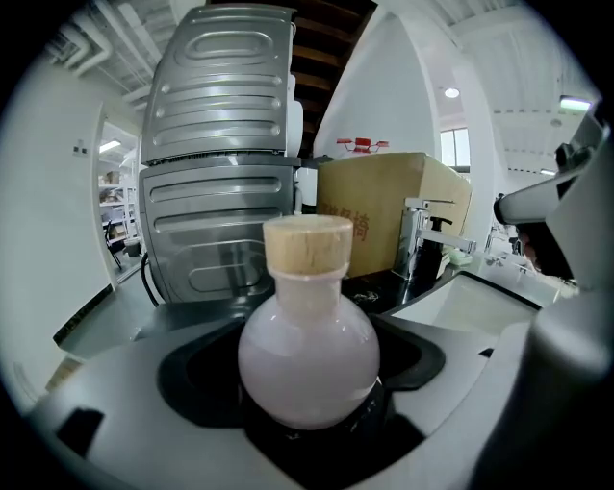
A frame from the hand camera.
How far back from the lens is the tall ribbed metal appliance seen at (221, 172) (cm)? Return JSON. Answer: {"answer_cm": 35.8}
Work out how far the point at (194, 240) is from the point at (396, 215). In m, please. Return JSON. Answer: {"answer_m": 0.578}
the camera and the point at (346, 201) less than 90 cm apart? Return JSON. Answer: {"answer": true}
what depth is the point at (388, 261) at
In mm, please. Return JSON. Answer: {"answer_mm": 368}
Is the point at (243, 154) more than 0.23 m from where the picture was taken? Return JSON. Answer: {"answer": true}
